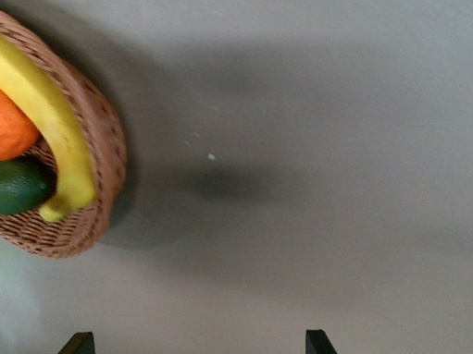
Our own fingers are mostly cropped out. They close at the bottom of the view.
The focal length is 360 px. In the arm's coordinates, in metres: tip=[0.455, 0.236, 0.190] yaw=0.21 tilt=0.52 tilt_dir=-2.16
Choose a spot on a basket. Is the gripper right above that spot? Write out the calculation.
Basket: pixel (67, 238)
Going straight down, the gripper lands at: (291, 182)
Gap right in the picture ≈ -0.226 m
Gap up in the picture ≈ -0.075 m
Picture right, in the arm's axes = (cos(yaw), sin(yaw)) = (cos(0.21), sin(0.21)) = (0.978, 0.208)
Picture up, in the arm's axes = (-sin(yaw), cos(yaw)) = (-0.208, 0.978)
Move = gap right * picture right + gap up * picture up = -0.226 * (0.978, 0.208) + (-0.075) * (-0.208, 0.978) = (-0.205, -0.120) m
Target = tip + move = (0.455, 0.236) + (-0.205, -0.120) = (0.250, 0.116) m
Distance to move = sqrt((-0.205)^2 + (-0.120)^2) = 0.238 m
Lined up (within 0.02 m)? 0.238 >= 0.02, so no
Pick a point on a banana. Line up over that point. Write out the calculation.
Banana: pixel (6, 67)
Going straight down, the gripper lands at: (291, 182)
Gap right in the picture ≈ -0.242 m
Gap up in the picture ≈ 0.100 m
Picture right, in the arm's axes = (cos(yaw), sin(yaw)) = (cos(0.21), sin(0.21)) = (0.978, 0.208)
Picture up, in the arm's axes = (-sin(yaw), cos(yaw)) = (-0.208, 0.978)
Move = gap right * picture right + gap up * picture up = -0.242 * (0.978, 0.208) + 0.100 * (-0.208, 0.978) = (-0.257, 0.047) m
Target = tip + move = (0.455, 0.236) + (-0.257, 0.047) = (0.198, 0.283) m
Distance to move = sqrt((-0.257)^2 + 0.047^2) = 0.261 m
Already lined up (within 0.02 m)? 0.261 >= 0.02, so no
